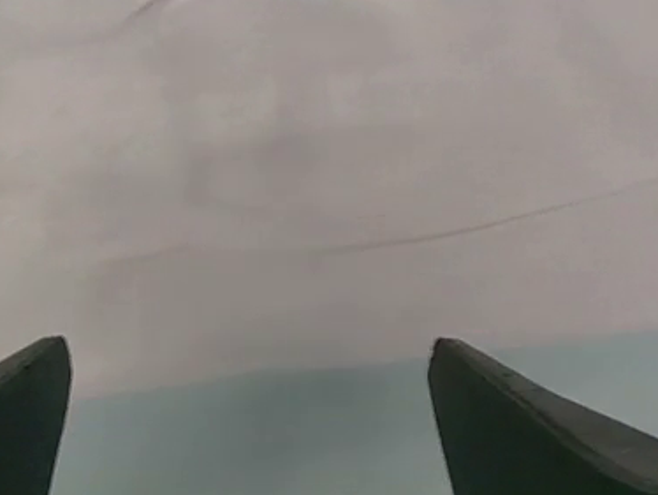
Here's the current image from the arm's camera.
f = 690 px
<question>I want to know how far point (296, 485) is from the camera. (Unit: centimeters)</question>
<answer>28.9 centimetres</answer>
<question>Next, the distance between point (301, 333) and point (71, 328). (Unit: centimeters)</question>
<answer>9.7 centimetres</answer>
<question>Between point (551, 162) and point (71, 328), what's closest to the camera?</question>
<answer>point (71, 328)</answer>
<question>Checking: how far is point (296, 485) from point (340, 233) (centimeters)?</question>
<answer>10.9 centimetres</answer>
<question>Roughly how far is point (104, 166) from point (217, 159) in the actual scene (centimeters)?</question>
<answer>4.8 centimetres</answer>
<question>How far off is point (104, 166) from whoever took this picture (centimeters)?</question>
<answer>28.6 centimetres</answer>
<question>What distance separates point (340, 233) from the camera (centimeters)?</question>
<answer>29.6 centimetres</answer>
